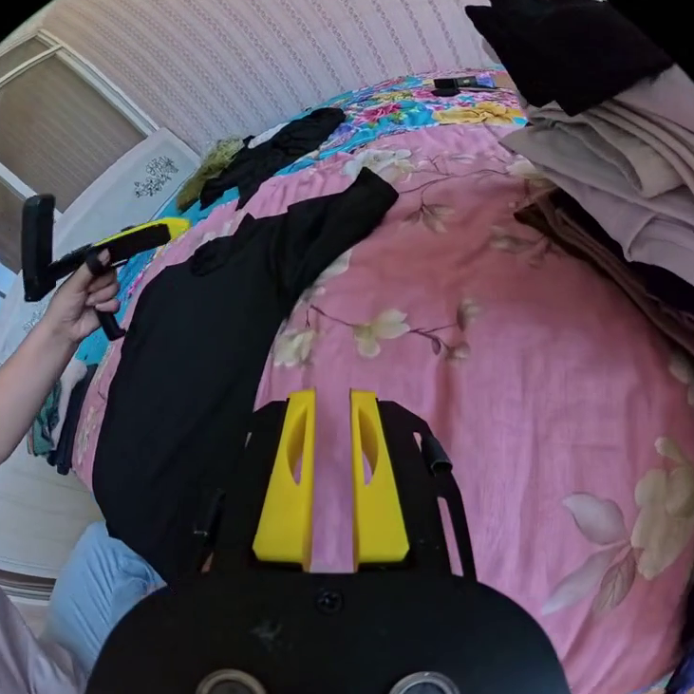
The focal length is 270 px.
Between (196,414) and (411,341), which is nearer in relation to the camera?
(411,341)

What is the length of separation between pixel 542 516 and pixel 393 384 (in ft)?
0.478

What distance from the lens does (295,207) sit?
15.00 inches

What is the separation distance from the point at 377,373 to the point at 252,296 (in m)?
0.236

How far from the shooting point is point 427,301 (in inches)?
9.52

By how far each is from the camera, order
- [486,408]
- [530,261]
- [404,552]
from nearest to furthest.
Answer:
1. [404,552]
2. [486,408]
3. [530,261]

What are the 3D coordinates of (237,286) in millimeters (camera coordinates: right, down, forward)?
(-171, -101, 402)

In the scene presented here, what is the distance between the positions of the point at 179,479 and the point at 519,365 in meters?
0.376

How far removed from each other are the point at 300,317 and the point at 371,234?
141 mm

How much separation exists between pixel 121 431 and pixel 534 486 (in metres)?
0.587

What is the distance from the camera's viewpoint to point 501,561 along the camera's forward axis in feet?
0.369

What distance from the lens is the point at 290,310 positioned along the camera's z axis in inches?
12.37

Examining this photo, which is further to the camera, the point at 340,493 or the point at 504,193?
the point at 504,193

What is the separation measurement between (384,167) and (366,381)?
1.228 feet

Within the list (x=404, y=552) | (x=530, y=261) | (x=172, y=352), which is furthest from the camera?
(x=172, y=352)

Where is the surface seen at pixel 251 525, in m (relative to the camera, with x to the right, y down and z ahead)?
(-0.025, 0.045, 0.055)

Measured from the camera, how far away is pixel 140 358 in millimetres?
429

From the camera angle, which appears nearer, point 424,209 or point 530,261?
point 530,261

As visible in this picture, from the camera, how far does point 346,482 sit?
0.591ft

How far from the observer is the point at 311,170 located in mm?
544

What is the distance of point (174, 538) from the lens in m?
0.226

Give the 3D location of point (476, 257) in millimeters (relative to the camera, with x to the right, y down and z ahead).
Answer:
(130, -93, 249)

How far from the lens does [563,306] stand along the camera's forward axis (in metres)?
0.187
